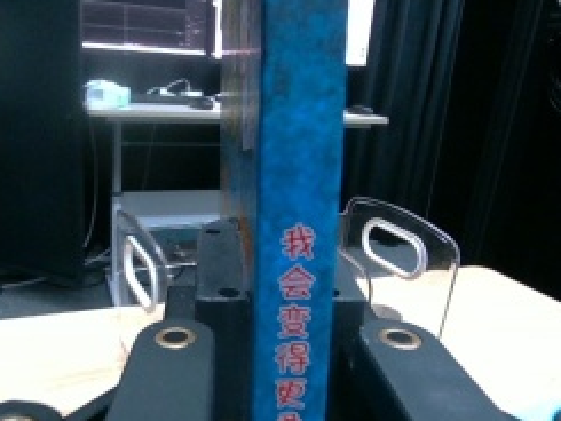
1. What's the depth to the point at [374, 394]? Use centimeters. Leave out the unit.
6.9
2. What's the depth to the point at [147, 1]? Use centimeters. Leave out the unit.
170.7
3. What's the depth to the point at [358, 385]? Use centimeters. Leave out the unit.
7.7
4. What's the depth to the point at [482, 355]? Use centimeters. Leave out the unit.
53.0
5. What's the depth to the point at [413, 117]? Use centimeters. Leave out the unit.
273.5
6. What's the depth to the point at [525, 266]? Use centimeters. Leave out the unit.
164.9
